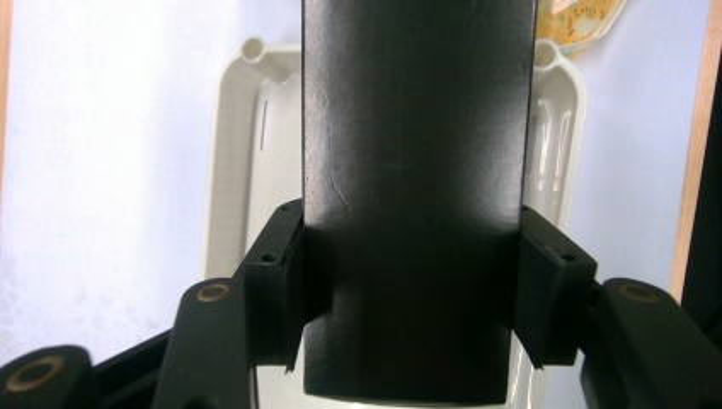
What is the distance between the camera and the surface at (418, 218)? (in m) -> about 0.083 m
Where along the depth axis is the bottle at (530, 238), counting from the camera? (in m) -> No bottle in view, so I can't say.
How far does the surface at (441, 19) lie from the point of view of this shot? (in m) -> about 0.079 m
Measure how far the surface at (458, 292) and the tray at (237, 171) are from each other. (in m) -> about 0.204 m
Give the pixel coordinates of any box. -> (414, 171)
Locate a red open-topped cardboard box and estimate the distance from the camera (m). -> The camera can't see the red open-topped cardboard box from here.
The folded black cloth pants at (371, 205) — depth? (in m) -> I can't spot any folded black cloth pants.
